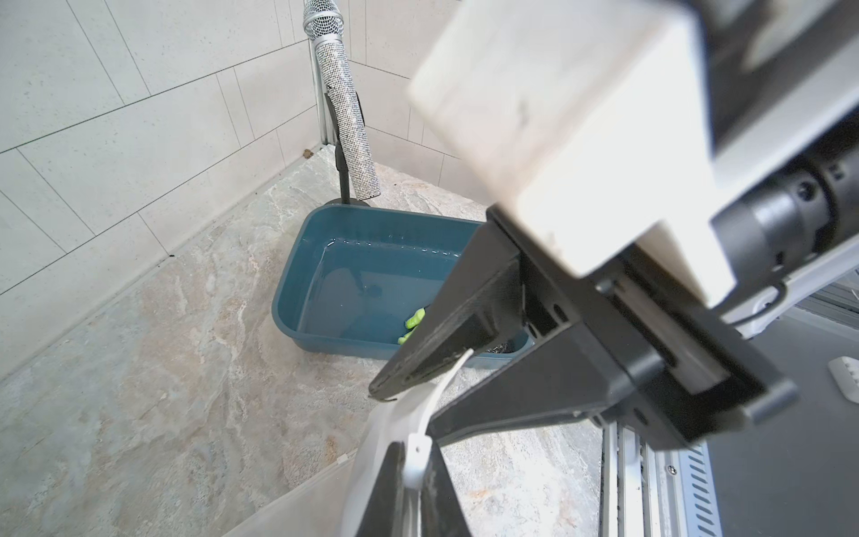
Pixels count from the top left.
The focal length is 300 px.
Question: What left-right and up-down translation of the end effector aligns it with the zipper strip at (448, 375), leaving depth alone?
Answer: Right 1.2 centimeters, then up 0.7 centimeters

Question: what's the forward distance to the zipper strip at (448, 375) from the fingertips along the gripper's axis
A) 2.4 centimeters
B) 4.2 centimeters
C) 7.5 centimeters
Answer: A

